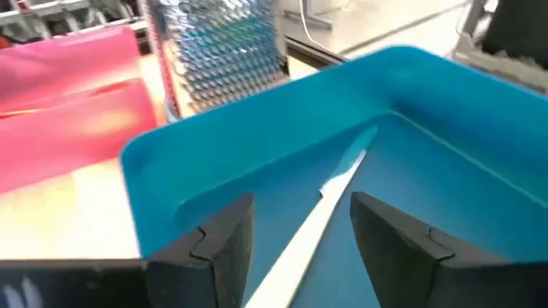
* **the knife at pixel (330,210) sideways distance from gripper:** 1.1 inches right.
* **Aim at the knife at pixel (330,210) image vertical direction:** Down.
